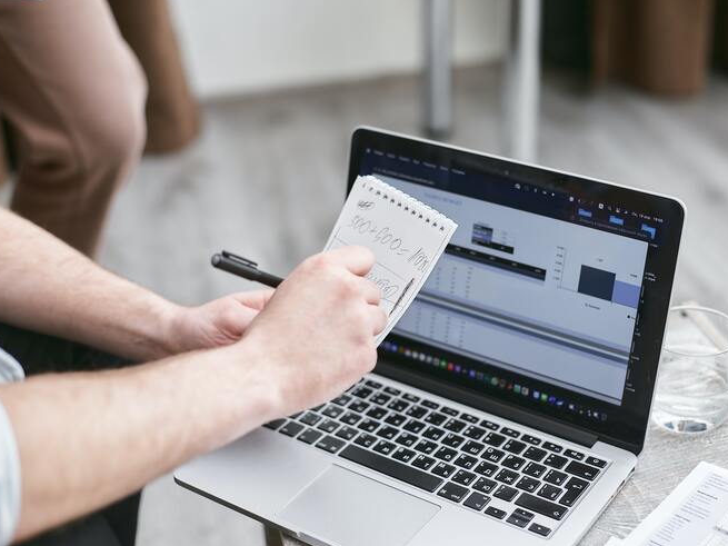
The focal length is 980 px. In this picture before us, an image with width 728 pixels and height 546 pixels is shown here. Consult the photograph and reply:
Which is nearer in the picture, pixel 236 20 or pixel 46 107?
pixel 46 107

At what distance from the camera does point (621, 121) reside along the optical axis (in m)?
2.56

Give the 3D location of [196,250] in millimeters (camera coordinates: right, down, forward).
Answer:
(-368, -49, 2153)

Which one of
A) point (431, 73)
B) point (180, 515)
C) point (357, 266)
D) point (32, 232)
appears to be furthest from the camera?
point (431, 73)

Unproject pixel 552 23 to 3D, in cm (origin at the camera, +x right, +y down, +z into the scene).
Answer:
(55, -73, 287)

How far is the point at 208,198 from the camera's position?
7.78 feet

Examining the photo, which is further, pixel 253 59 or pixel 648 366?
pixel 253 59

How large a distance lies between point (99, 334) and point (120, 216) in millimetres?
1438

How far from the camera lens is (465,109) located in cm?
271

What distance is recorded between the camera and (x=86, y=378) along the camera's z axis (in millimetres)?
696

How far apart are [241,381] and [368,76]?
93.2 inches

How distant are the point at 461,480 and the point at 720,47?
7.53 ft

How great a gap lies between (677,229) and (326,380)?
0.30m

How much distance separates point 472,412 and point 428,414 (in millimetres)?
40

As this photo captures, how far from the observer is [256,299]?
0.90 meters

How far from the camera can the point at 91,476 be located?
65 cm

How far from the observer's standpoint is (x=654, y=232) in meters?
0.78

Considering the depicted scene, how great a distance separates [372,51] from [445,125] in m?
0.51

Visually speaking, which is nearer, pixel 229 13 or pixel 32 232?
pixel 32 232

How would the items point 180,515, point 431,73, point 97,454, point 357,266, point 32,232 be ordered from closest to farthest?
point 97,454, point 357,266, point 32,232, point 180,515, point 431,73

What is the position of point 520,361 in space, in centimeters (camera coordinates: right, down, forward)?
(14, 8, 88)

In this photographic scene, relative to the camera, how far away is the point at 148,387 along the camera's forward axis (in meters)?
0.69

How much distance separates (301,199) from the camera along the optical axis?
2.33 metres
